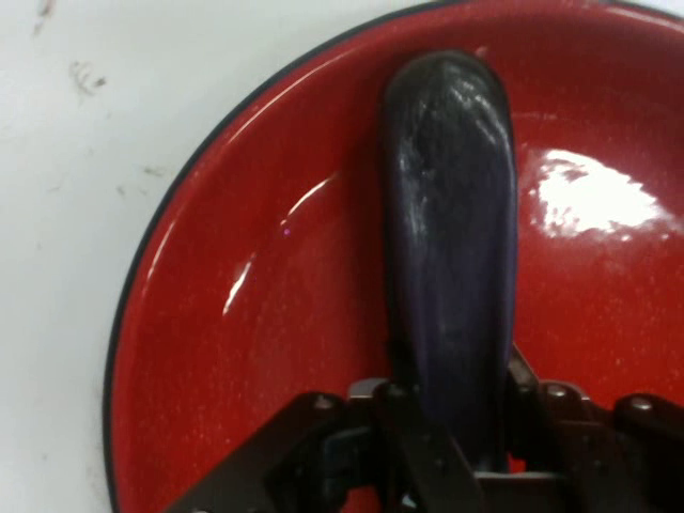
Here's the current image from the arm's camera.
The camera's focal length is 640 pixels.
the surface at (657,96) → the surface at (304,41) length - 0.124 m
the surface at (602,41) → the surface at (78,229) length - 0.191 m
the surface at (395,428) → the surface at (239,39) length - 0.177 m
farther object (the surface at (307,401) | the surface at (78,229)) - The surface at (78,229)
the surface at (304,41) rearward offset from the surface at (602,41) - 0.041 m
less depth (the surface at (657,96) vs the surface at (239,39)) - The surface at (657,96)
